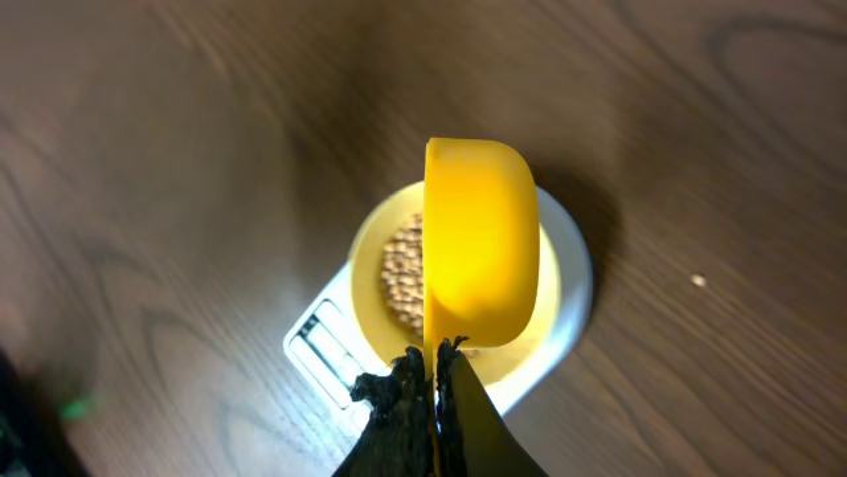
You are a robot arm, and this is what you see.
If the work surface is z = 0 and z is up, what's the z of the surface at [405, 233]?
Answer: 0.055 m
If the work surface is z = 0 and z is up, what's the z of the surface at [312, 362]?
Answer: 0.016 m
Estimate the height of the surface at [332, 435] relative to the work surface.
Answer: 0.000 m
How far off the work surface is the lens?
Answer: 0.318 m
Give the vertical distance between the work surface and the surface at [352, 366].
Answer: 0.019 m
